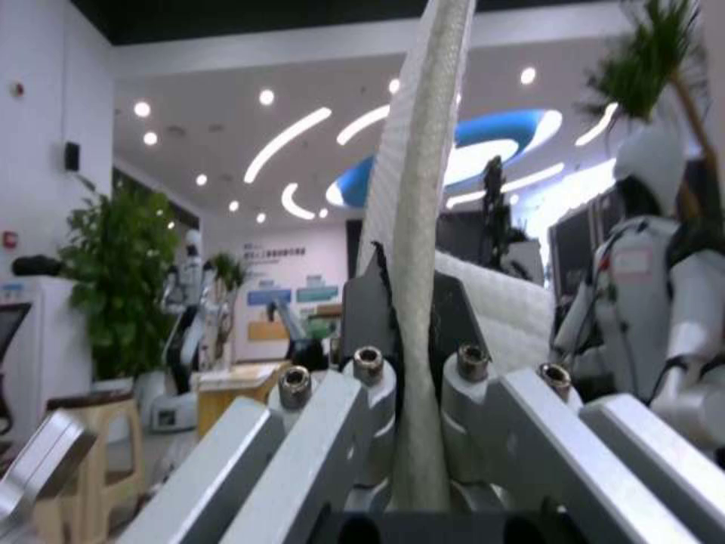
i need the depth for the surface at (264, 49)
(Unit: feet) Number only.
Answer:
12.6
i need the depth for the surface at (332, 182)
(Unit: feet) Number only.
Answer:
20.4
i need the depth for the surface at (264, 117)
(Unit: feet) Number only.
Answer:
15.0
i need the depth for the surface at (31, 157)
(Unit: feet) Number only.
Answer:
8.8
